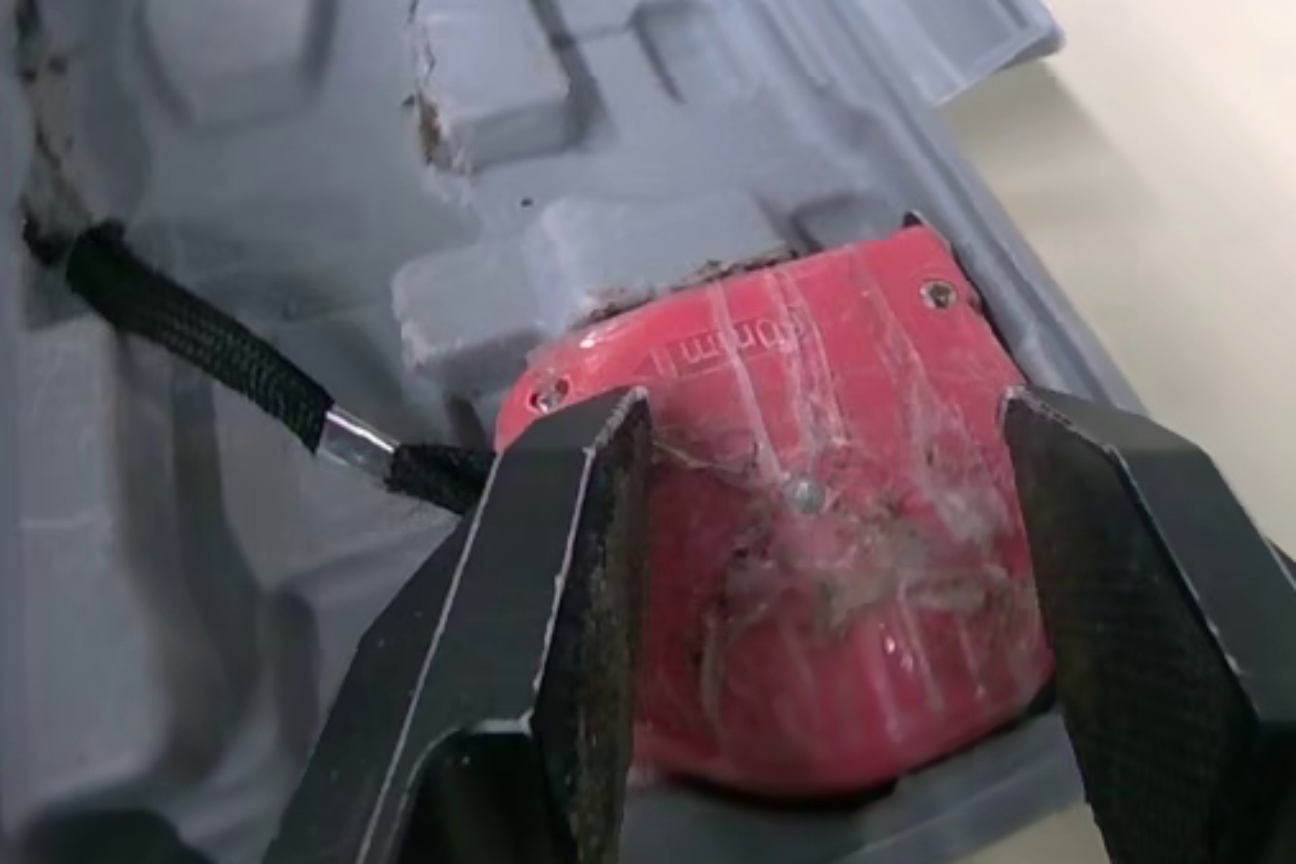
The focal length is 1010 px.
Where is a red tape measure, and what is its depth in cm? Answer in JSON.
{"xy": [806, 591], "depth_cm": 9.6}
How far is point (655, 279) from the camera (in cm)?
12.0
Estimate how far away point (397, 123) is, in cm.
14.5
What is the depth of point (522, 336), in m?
0.122
